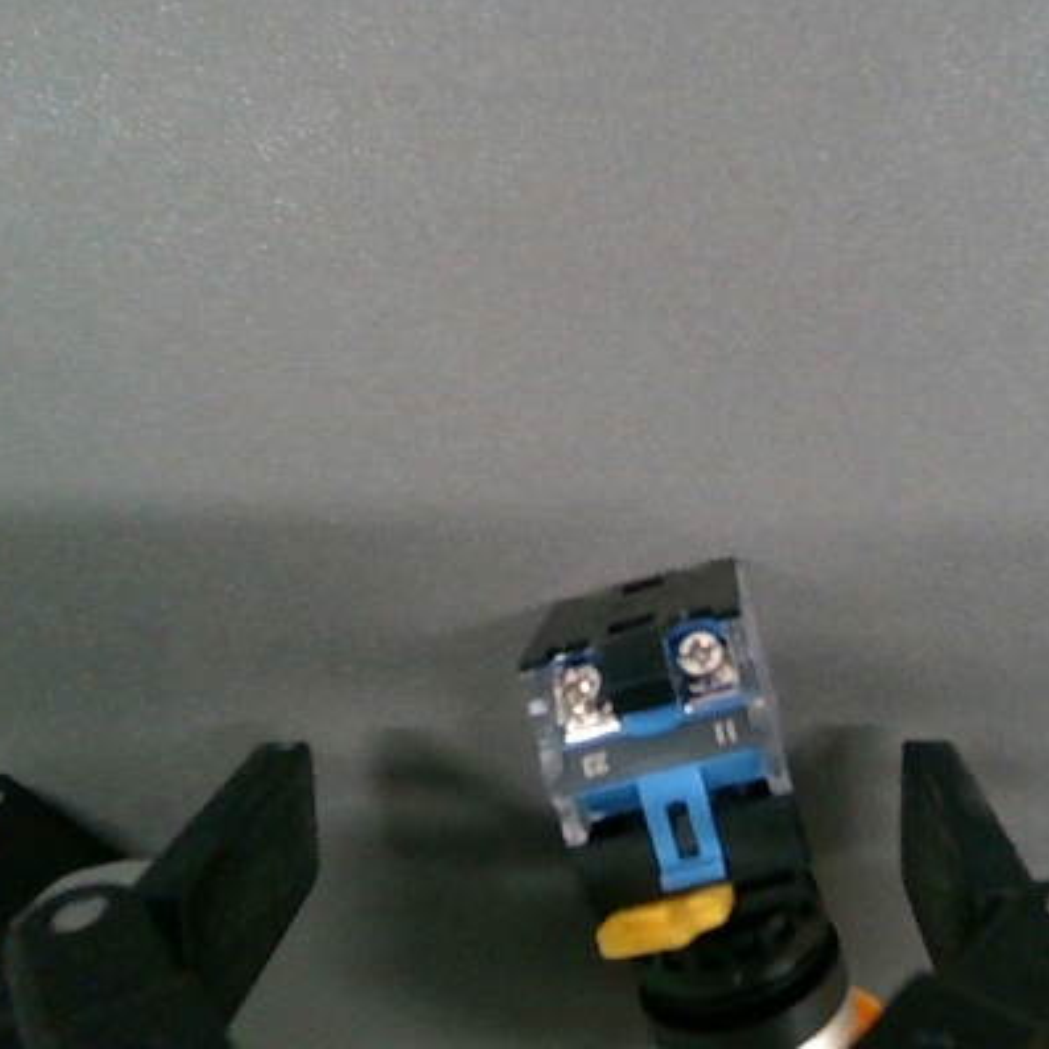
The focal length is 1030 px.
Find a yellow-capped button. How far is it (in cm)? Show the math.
Location: (667, 923)
Edges: (597, 943), (732, 907)
Apparent span = sqrt((732 - 597)^2 + (943 - 907)^2) = 140 px
Physical span: about 1.8 cm
Depth = focal length * physical span / apparent span = 1030 * 1.8 / 140 = 13.2 cm
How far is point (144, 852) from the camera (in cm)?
16.7
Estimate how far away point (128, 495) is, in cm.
16.2
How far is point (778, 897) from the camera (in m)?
0.133
